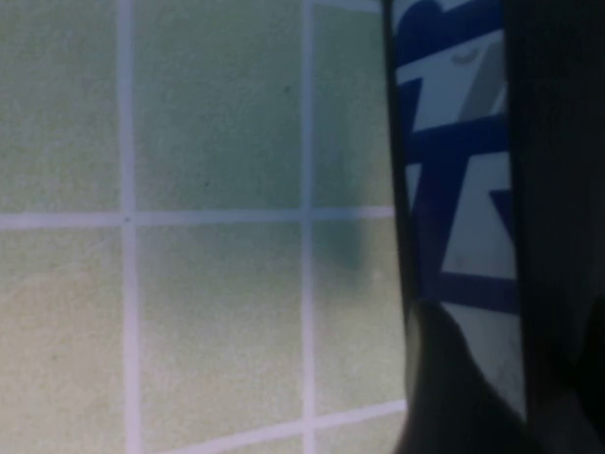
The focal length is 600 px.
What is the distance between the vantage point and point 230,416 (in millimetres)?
133

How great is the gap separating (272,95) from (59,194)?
5.1 centimetres

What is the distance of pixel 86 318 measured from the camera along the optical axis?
0.377ft

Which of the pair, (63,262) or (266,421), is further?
(266,421)

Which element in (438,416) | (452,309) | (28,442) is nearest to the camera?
(438,416)

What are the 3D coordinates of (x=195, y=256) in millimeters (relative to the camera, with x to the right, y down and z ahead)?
(-22, 6, 125)

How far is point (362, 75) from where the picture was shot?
147 mm

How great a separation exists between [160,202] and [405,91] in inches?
2.46

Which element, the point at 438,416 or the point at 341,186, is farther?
the point at 341,186

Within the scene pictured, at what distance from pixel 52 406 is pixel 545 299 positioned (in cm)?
9.6

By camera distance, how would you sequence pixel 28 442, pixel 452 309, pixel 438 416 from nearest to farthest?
pixel 438 416, pixel 28 442, pixel 452 309

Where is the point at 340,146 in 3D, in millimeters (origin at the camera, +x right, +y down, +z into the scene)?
(9, -19, 144)

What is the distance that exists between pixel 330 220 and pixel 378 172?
0.018m

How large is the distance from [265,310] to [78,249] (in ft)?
0.139

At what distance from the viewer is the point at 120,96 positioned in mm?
118

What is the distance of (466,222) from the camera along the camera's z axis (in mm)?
127

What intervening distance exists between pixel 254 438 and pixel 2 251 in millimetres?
68

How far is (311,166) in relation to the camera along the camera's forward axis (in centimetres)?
14.1

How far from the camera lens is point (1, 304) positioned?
0.353 ft

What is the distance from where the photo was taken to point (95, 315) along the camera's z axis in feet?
0.380

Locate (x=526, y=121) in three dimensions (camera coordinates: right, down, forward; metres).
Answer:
(0.043, -0.020, 0.116)

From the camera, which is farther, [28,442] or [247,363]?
[247,363]

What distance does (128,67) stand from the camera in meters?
0.119
